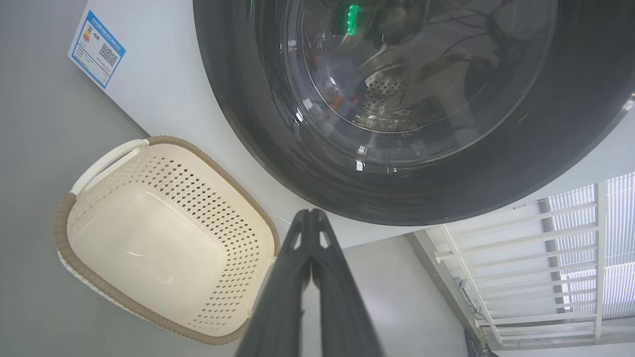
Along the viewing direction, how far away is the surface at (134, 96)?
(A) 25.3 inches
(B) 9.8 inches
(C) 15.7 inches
(C)

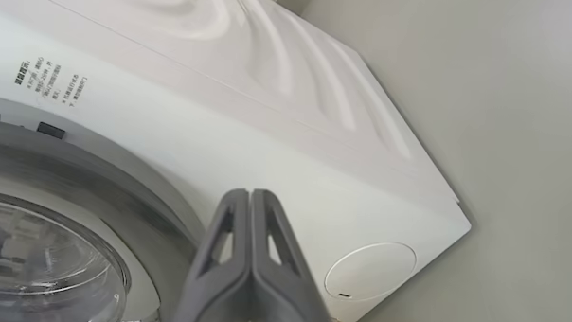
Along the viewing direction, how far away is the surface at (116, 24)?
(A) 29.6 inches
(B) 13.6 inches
(B)

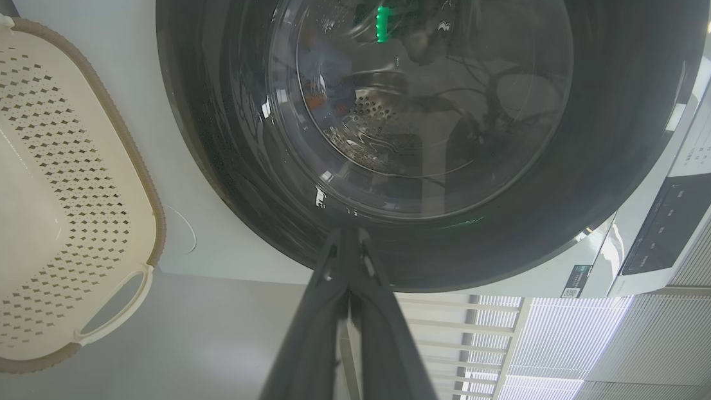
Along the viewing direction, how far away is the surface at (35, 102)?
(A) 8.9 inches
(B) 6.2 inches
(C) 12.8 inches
(C)

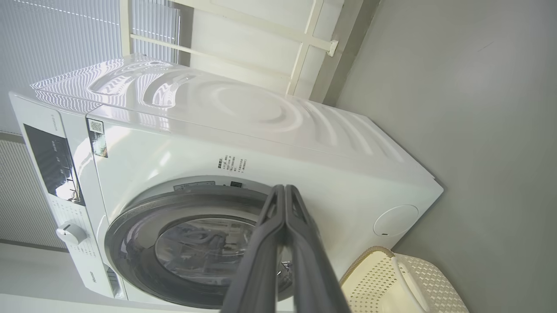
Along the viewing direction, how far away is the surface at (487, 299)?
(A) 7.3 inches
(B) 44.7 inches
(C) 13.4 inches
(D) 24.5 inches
(C)

